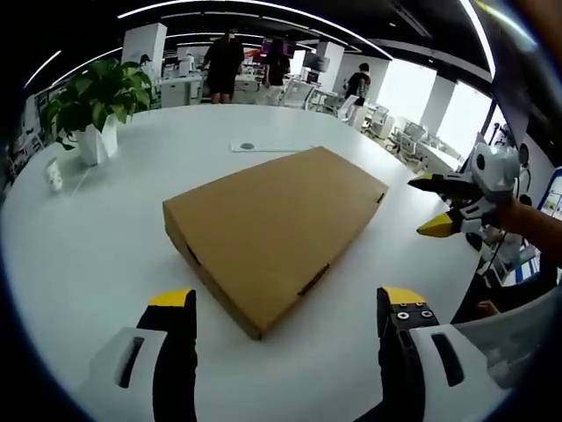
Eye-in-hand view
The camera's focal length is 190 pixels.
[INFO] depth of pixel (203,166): 38 centimetres
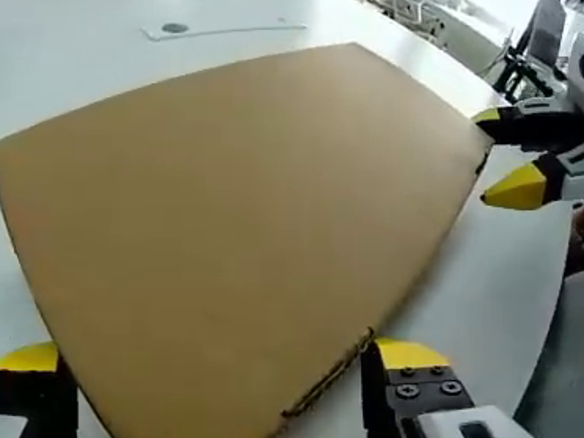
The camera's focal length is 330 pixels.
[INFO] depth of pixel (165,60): 34 centimetres
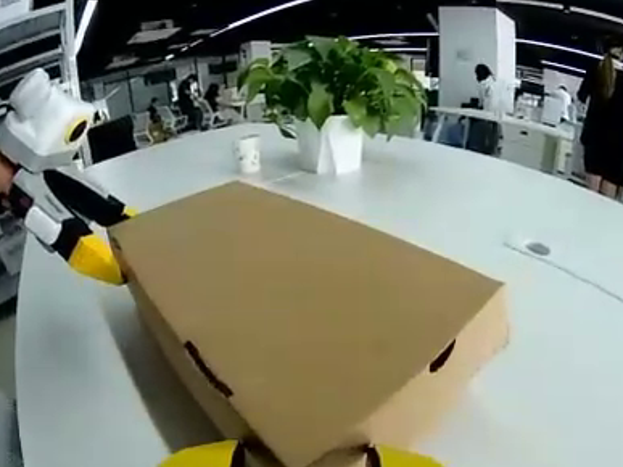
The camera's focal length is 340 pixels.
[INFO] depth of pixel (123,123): 239 centimetres
